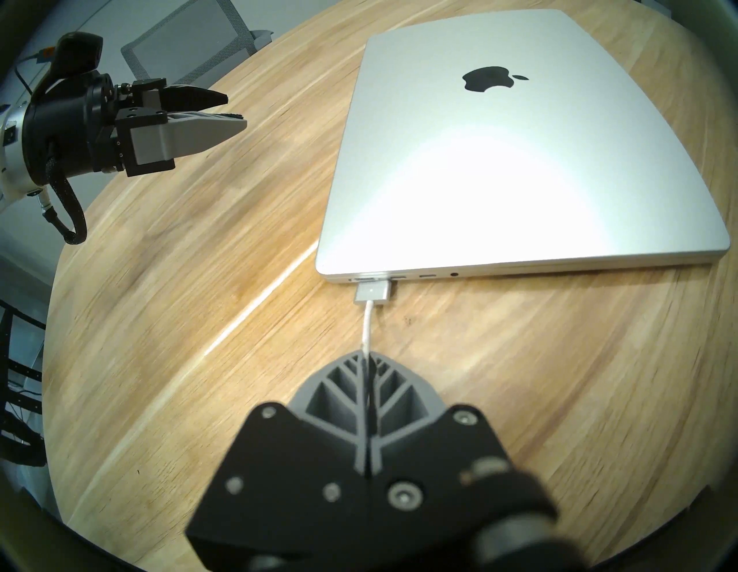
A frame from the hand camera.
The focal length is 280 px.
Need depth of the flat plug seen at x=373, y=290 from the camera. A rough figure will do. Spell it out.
Fourteen centimetres

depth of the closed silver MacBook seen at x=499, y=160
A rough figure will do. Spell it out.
Fifteen centimetres

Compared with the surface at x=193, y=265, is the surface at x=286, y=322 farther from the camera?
No

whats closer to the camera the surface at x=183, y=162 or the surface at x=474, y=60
The surface at x=474, y=60

